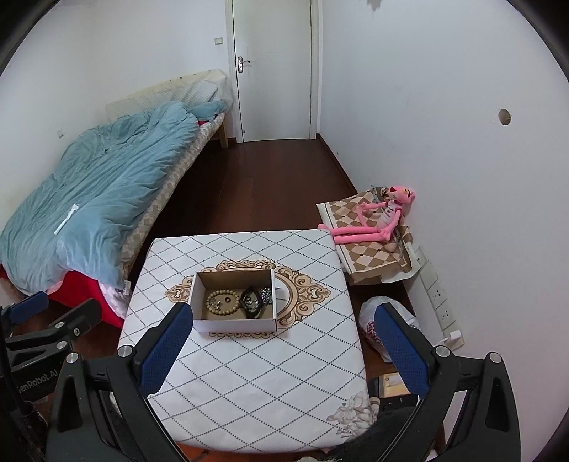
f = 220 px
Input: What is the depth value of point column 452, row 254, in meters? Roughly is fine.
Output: roughly 0.58 meters
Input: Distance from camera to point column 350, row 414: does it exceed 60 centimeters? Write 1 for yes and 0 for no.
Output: 0
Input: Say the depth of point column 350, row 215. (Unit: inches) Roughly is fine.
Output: roughly 41 inches
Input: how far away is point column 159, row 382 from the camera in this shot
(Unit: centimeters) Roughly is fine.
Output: roughly 7 centimeters
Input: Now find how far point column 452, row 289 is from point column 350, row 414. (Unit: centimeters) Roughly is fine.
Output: roughly 55 centimeters
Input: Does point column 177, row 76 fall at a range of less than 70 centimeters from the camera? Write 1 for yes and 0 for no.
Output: 0
